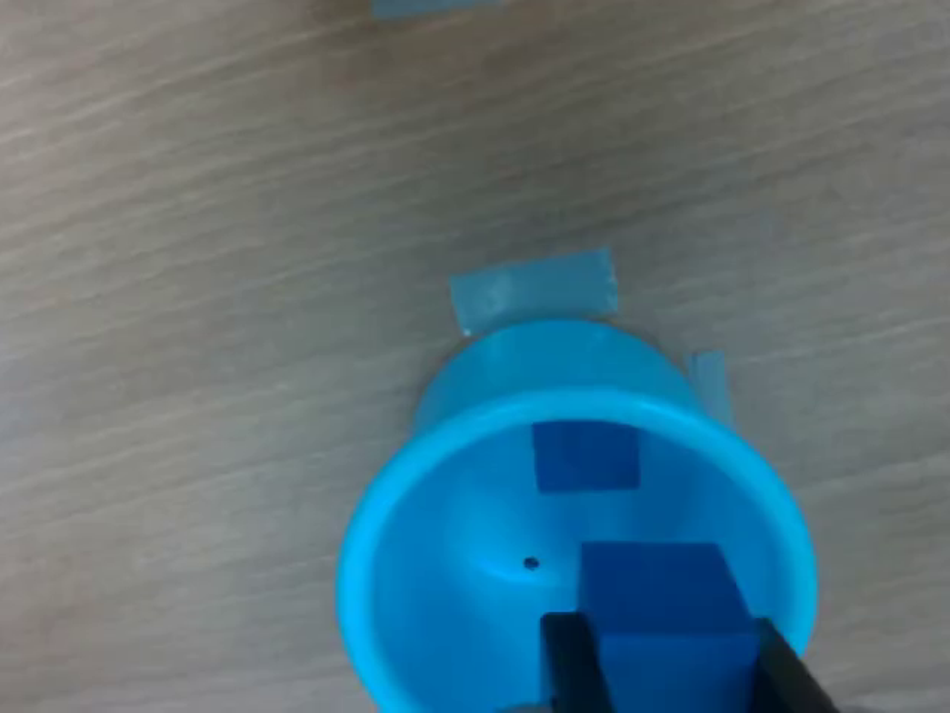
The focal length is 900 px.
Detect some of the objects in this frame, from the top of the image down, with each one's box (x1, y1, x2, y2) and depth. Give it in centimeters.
- blue tape piece: [450, 248, 618, 336], 24.3 cm
- blue plastic cup: [337, 319, 818, 713], 25.7 cm
- blue tape piece: [689, 351, 733, 428], 25.0 cm

